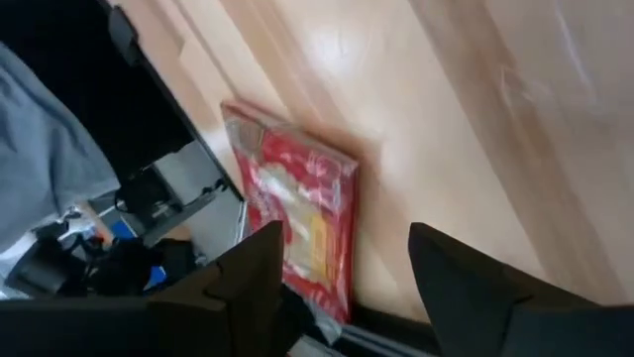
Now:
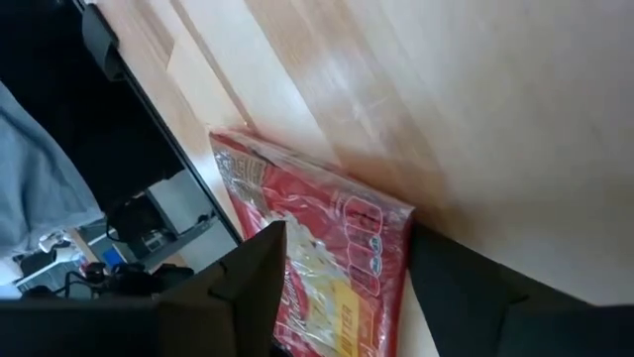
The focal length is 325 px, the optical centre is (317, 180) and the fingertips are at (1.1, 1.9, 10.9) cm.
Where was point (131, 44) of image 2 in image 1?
[149, 37]
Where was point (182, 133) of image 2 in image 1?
[192, 108]
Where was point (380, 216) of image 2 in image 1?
[339, 168]
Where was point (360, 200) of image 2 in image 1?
[326, 157]
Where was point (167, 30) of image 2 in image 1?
[179, 32]
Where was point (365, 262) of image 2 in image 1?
[330, 199]
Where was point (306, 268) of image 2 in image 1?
[291, 206]
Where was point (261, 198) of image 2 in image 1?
[263, 156]
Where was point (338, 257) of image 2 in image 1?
[312, 196]
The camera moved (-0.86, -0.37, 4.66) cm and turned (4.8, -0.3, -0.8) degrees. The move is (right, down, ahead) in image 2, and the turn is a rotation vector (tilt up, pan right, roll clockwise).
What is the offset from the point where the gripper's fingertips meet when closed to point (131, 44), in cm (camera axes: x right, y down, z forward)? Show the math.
Match in image 1: (149, 37)
Lens distortion: small
Corrected for the turn = (149, 37) rotated by (-4.8, 0.3, 0.8) degrees = (158, 67)
Disparity in x = 158 - 131 = 27 px
Pixels from centre = 158 - 317 = -159 px
Depth = (focal length * move right - pixels from centre * move ahead) / disparity = (325 * (-0.86) - (-159) * 4.66) / 27 = (-279.5 - (-740.94)) / 27 = 461.44 / 27 = 17.1 cm
Right of the camera ~ -9.9 cm
Down from the camera ~ -7.3 cm
Offset = (right, down, depth) - fingertips = (-9.9, -7.3, 17.1) - (1.1, 1.9, 10.9) = (-11.0, -9.2, 6.2) cm
Between the fingers? no
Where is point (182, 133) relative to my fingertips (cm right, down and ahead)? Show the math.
Match in image 1: (192, 108)
Lens distortion: small
Corrected for the turn = (192, 108) rotated by (-4.8, 0.3, 0.8) degrees = (197, 135)
Disparity in x = 197 - 182 = 15 px
Pixels from centre = 197 - 317 = -120 px
Depth = (focal length * move right - pixels from centre * move ahead) / disparity = (325 * (-0.86) - (-120) * 4.66) / 15 = (-279.5 - (-559.2)) / 15 = 279.7 / 15 = 18.6 cm
Right of the camera = (x - centre x) * depth / focal length = (182 - 317) * 18.6 / 325 = -7.7 cm
Down from the camera = (y - centre y) * depth / focal length = (133 - 180) * 18.6 / 325 = -2.7 cm
Offset = (right, down, depth) - fingertips = (-7.7, -2.7, 18.6) - (1.1, 1.9, 10.9) = (-8.8, -4.6, 7.7) cm
Between the fingers? no
